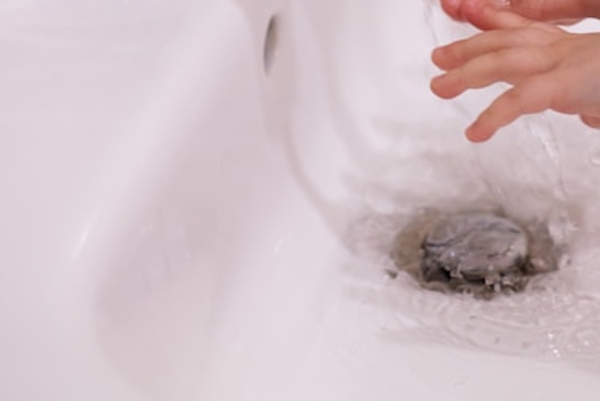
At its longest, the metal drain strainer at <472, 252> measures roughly six centimetres.
